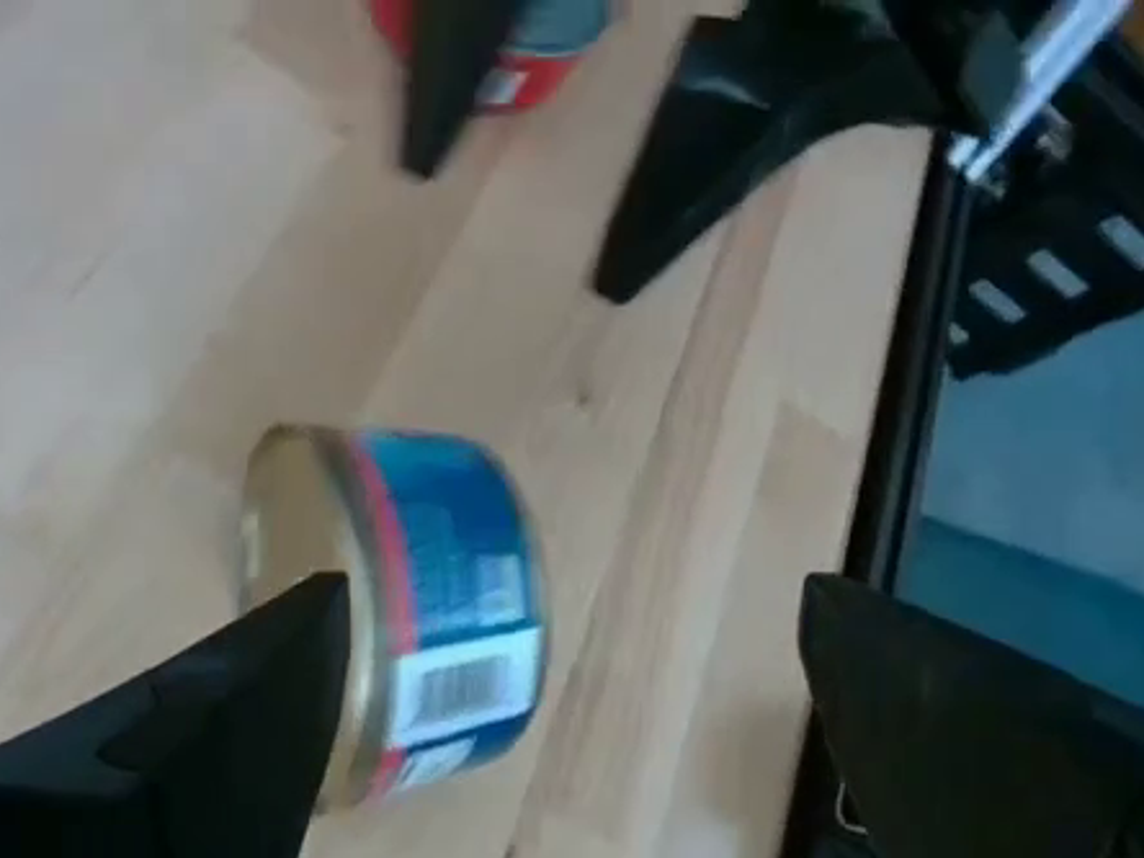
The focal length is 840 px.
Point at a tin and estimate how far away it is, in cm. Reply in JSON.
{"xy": [390, 506], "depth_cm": 15.6}
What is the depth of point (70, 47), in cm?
24.5
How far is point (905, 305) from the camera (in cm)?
38.2
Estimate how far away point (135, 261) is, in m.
0.234
